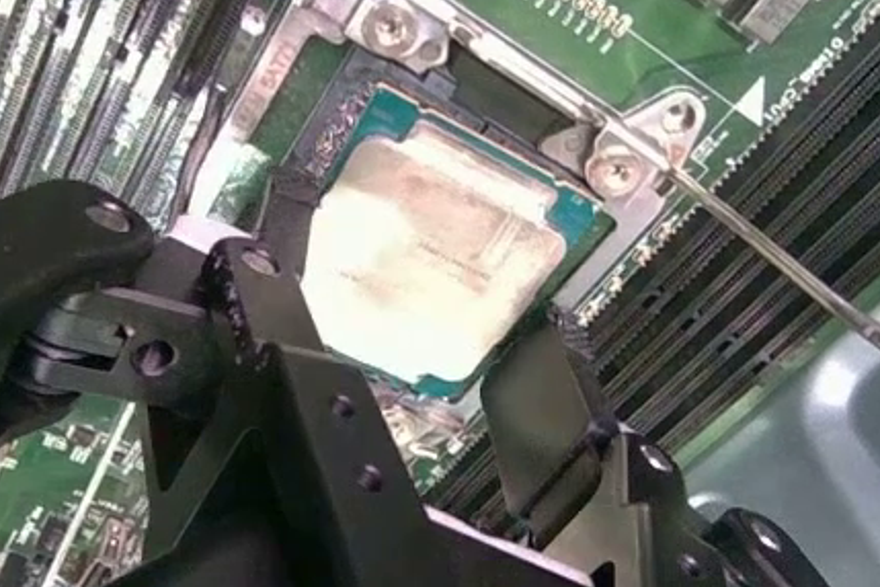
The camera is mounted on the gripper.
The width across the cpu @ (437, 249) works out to 0.045 m.
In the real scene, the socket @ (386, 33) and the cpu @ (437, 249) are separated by 0.039 m, point to point.
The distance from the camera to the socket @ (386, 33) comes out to 0.128 m.
